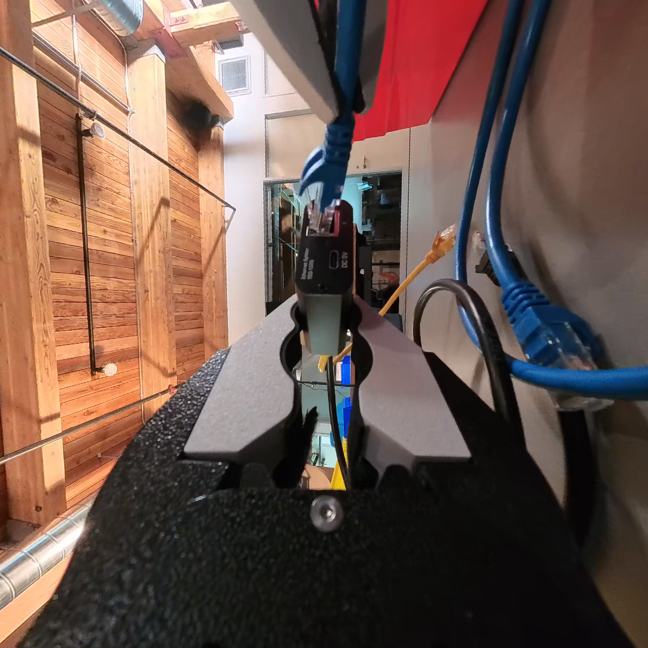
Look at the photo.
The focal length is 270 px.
- Say the depth of the loose yellow plug at (443, 242). In metres, please.
= 0.197
- depth of the small black switch at (326, 259)
In metres, please.
= 0.101
- How far does the grey table at (596, 175) lie from the point of view of this shot, in metres?
= 0.078
